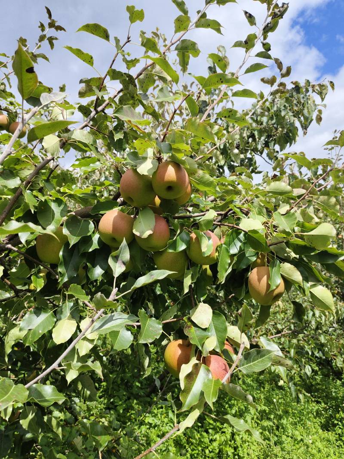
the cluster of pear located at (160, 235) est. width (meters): 0.19
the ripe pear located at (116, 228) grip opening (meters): 0.07
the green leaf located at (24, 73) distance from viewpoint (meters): 0.52
